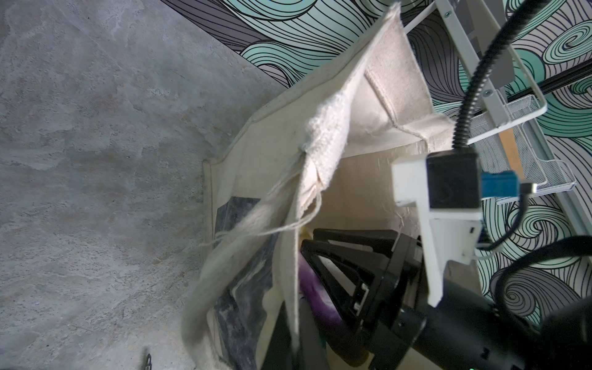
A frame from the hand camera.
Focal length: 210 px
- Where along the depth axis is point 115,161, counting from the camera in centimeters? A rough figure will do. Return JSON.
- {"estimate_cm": 26}
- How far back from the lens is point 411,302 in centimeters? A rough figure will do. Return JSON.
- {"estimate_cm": 13}
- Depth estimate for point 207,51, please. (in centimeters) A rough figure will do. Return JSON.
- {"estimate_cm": 42}
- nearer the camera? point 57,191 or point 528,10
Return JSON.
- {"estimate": "point 528,10"}
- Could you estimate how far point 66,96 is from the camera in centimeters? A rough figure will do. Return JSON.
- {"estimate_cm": 25}
